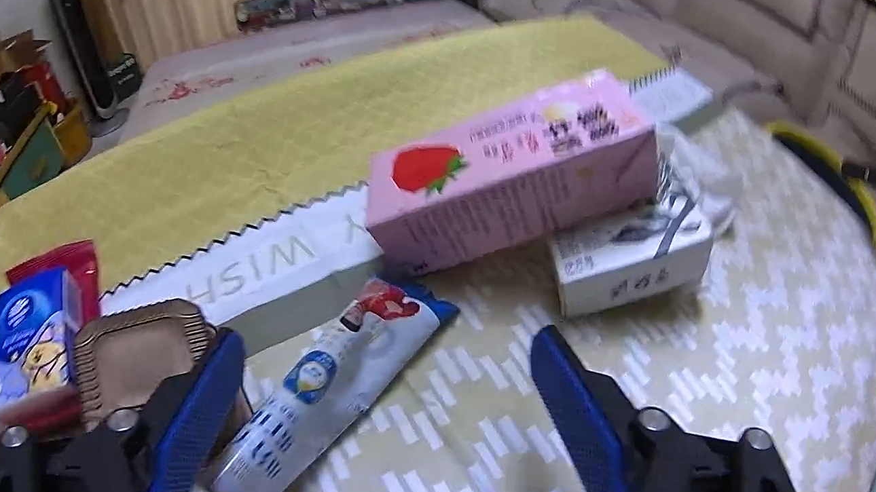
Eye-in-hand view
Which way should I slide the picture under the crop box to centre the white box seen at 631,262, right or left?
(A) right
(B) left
(B)
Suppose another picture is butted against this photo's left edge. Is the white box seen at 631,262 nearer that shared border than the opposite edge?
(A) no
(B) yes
(A)
